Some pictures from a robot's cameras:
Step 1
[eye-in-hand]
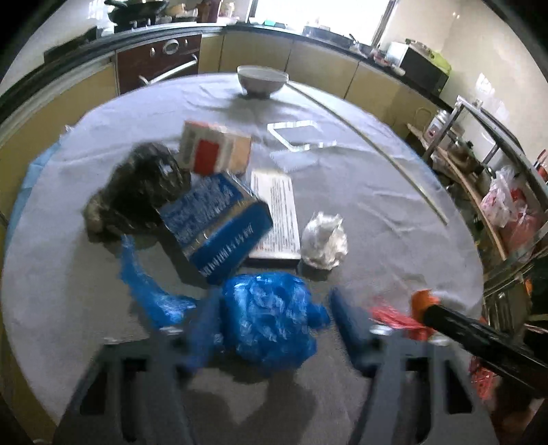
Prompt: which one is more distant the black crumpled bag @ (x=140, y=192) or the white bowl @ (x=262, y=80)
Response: The white bowl

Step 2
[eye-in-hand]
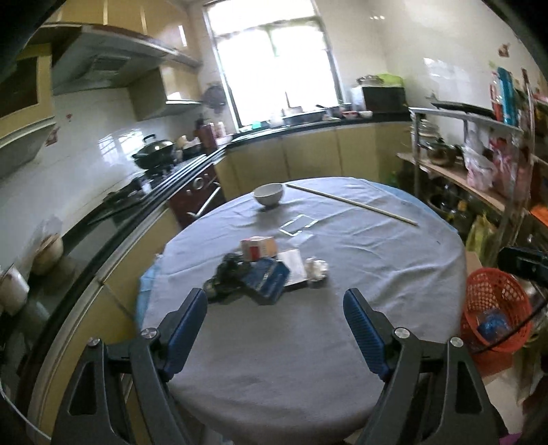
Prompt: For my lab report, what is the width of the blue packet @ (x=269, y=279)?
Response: Approximately 0.077 meters

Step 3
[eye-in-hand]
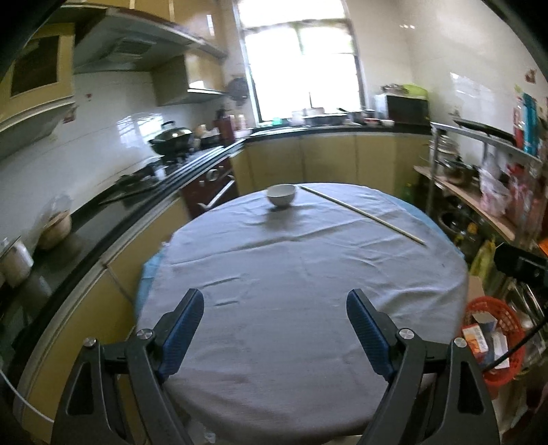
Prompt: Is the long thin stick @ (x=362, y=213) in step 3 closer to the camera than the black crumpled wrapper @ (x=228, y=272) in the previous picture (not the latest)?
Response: No

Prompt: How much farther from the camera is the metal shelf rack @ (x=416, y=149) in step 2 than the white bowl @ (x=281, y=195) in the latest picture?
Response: 0.144 meters

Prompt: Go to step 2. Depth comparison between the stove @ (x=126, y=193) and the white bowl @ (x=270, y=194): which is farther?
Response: The stove

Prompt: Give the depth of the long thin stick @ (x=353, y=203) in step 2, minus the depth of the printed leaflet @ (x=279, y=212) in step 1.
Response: 0.417 meters

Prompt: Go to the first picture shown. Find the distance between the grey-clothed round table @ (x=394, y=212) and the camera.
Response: Approximately 0.268 meters

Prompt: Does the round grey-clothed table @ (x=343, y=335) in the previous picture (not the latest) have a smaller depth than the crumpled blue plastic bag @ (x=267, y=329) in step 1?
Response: No

